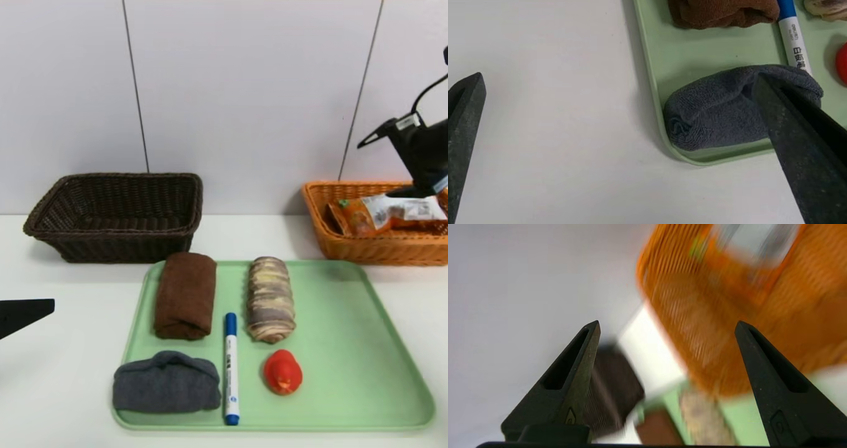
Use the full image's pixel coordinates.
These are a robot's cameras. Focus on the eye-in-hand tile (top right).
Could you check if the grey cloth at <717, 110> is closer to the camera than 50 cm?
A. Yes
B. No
A
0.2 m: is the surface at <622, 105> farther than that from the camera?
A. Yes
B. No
A
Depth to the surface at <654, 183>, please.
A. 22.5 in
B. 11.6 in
B
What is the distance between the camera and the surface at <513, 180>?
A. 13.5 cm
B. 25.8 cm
B
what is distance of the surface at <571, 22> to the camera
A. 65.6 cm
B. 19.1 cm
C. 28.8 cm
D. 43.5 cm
C
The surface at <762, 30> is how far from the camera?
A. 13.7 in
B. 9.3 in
A
